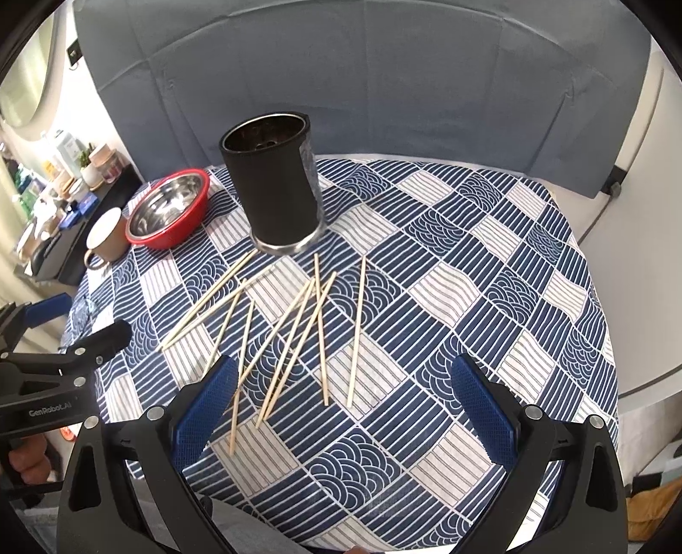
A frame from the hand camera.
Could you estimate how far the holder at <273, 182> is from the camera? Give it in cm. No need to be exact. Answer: roughly 27 cm
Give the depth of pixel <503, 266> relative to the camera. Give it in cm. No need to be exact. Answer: roughly 33 cm
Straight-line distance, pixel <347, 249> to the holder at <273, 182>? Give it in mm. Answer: roughly 139 mm
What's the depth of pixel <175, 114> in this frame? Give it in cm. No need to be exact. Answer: roughly 39 cm
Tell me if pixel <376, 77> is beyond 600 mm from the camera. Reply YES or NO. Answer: NO
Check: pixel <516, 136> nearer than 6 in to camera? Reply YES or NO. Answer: NO
